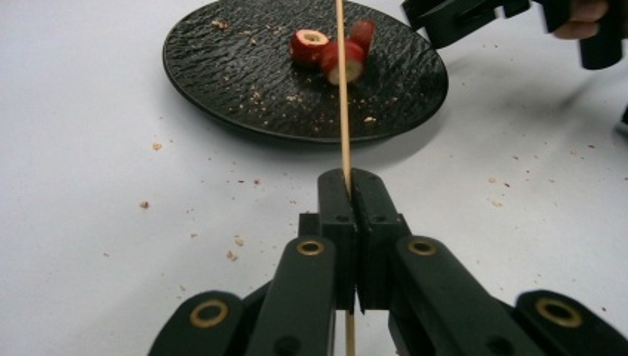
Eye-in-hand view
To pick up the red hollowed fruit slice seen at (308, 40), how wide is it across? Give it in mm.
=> Roughly 25 mm
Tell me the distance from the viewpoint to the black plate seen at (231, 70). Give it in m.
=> Roughly 0.229 m
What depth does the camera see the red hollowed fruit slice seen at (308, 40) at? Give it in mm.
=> Roughly 237 mm
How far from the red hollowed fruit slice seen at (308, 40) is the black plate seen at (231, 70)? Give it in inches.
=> Roughly 2.4 in
